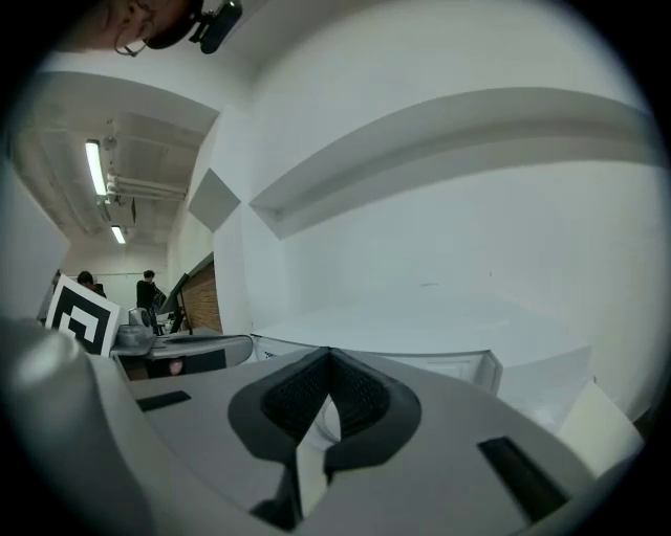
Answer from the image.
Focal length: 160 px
**Question:** Measure how far the spot at (x=480, y=233) and the spot at (x=290, y=188) are from each other. Answer in centimeters.
**Answer:** 66.9 cm.

**Question:** How far does the spot at (x=194, y=198) sit from the spot at (x=360, y=302) (centimeters)?
**Answer:** 93.3 cm.

**Question:** Pick the nearer of the spot at (x=418, y=268) and the spot at (x=194, y=198).
**Answer:** The spot at (x=418, y=268).

